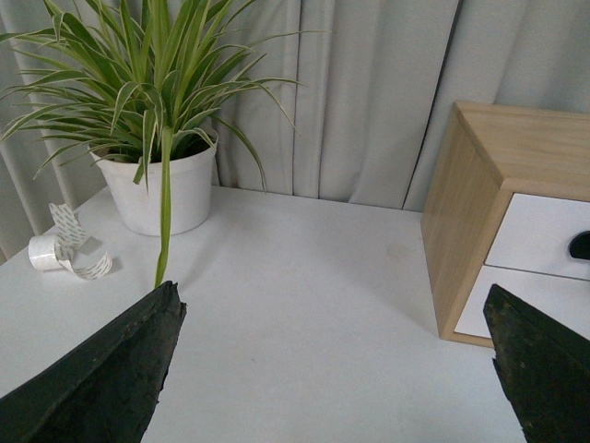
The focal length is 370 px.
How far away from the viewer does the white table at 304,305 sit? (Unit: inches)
From the look of it, the white table at 304,305 is 18.5in from the camera.
